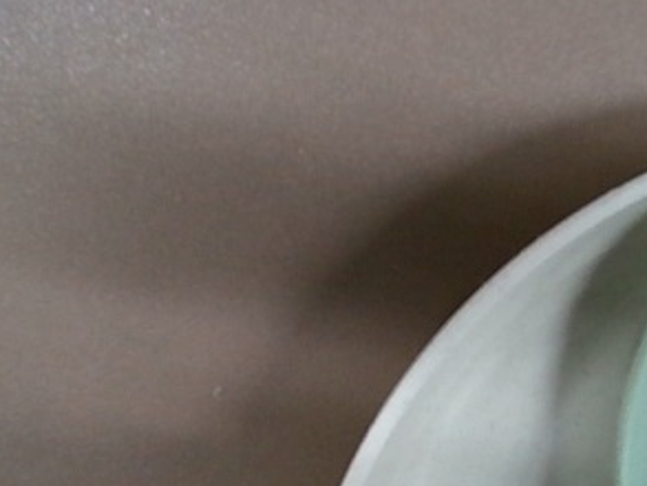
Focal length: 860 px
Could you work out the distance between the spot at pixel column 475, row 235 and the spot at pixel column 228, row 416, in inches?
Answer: 2.2 inches.
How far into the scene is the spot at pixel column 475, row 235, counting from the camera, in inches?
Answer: 6.2 inches.
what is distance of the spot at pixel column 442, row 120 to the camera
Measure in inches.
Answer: 6.1 inches.
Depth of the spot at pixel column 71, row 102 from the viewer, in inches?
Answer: 5.9 inches.
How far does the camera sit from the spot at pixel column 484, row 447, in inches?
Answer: 6.2 inches.
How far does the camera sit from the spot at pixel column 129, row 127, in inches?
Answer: 6.0 inches.
